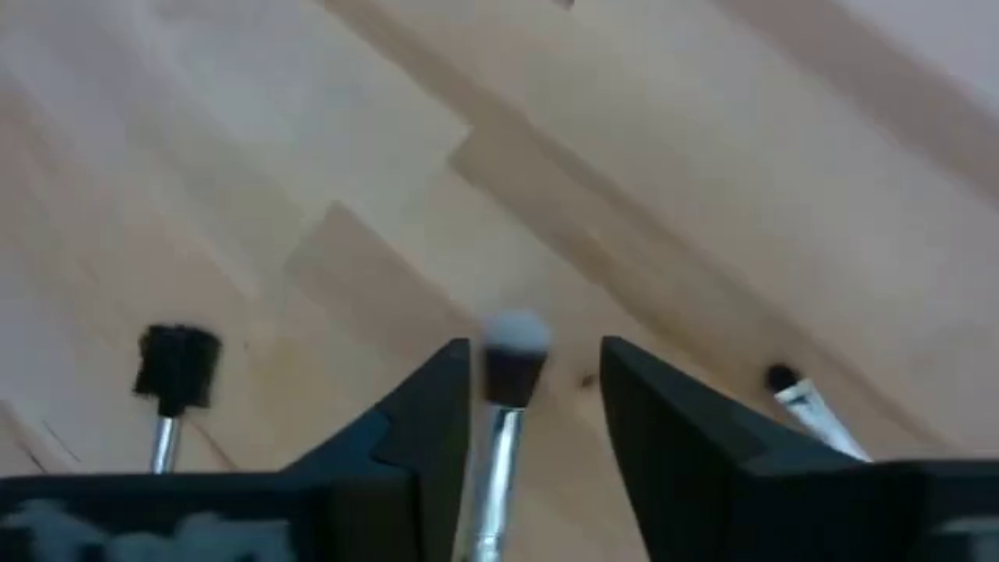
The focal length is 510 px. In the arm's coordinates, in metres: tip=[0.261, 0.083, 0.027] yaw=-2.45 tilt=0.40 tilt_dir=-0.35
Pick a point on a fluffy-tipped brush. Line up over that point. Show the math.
Fluffy-tipped brush: at (503, 409)
Going straight down, the gripper lands at: (562, 338)
Gap right in the picture ≈ -0.016 m
Gap up in the picture ≈ -0.021 m
Picture right, in the arm's axes = (cos(yaw), sin(yaw)) = (cos(-2.45), sin(-2.45)) = (-0.770, -0.638)
Picture up, in the arm's axes = (-sin(yaw), cos(yaw)) = (0.638, -0.770)
Move = gap right · picture right + gap up · picture up = -0.016 · (-0.770, -0.638) + (-0.021) · (0.638, -0.770) = (-0.001, 0.026) m
Goal = tip + move = (0.261, 0.083) + (-0.001, 0.026) = (0.260, 0.109) m
Distance to move = √((-0.001)² + 0.026²) = 0.026 m
Lined up before the move (within 0.02 m)? 0.026 ≥ 0.02, so no
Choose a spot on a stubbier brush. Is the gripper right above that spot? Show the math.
Stubbier brush: at (169, 387)
Going straight down, the gripper lands at: (562, 338)
Gap right in the picture ≈ -0.127 m
Gap up in the picture ≈ -0.020 m
Picture right, in the arm's axes = (cos(yaw), sin(yaw)) = (cos(-2.45), sin(-2.45)) = (-0.770, -0.638)
Picture up, in the arm's axes = (-sin(yaw), cos(yaw)) = (0.638, -0.770)
Move = gap right · picture right + gap up · picture up = -0.127 · (-0.770, -0.638) + (-0.020) · (0.638, -0.770) = (0.085, 0.096) m
Goal = tip + move = (0.261, 0.083) + (0.085, 0.096) = (0.346, 0.179) m
Distance to move = √(0.085² + 0.096²) = 0.128 m
Lined up (within 0.02 m)? 0.128 ≥ 0.02, so no
